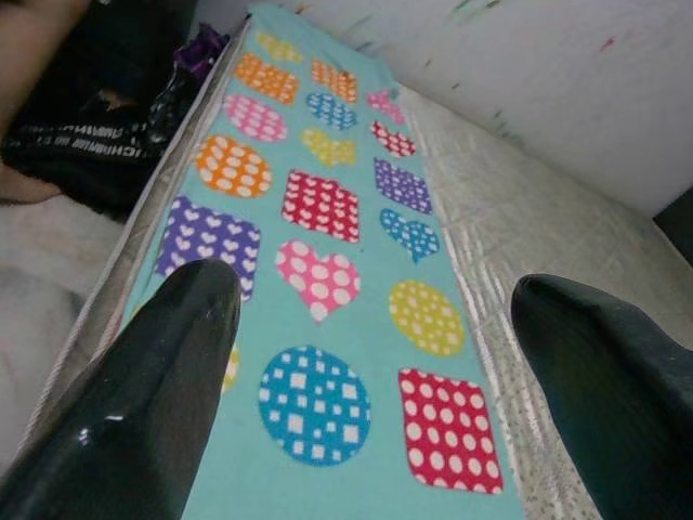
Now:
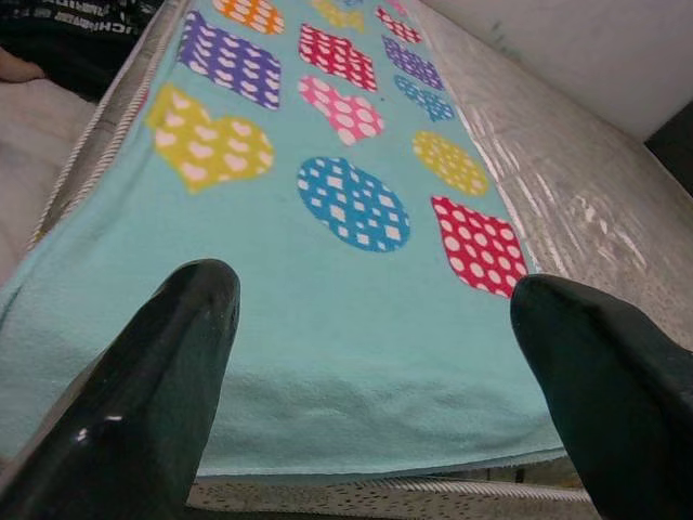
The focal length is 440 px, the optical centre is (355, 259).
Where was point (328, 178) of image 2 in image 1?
[292, 376]
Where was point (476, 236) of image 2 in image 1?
[443, 413]
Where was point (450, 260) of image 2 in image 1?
[409, 454]
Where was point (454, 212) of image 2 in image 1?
[421, 387]
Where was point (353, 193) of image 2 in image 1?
[316, 390]
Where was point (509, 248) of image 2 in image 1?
[477, 420]
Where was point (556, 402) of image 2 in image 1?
on the gripper
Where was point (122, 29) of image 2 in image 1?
[132, 153]
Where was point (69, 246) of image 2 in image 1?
out of view
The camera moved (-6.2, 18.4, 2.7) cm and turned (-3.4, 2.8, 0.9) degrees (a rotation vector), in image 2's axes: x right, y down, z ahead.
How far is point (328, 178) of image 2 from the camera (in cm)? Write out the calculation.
Same point in image 1: (292, 376)
Lens distortion: small
With the camera's turn undone = (292, 376) rotated by (3.4, -2.8, -0.9) degrees = (273, 350)
Disparity in y = 350 - 178 = 172 px
Pixels from centre = 350 - 259 = 91 px
Depth = (focal length * move down - pixels from centre * move ahead) / disparity = (440 * 18.4 - 91 * 2.7) / 172 = (8096 - 245.7) / 172 = 7850.3 / 172 = 45.6 cm
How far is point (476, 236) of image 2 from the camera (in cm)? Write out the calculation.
Same point in image 1: (443, 413)
Lens distortion: small
With the camera's turn undone = (443, 413) rotated by (3.4, -2.8, -0.9) degrees = (422, 382)
Disparity in y = 382 - 236 = 146 px
Pixels from centre = 382 - 259 = 123 px
Depth = (focal length * move down - pixels from centre * move ahead) / disparity = (440 * 18.4 - 123 * 2.7) / 146 = (8096 - 332.1) / 146 = 7763.9 / 146 = 53.2 cm
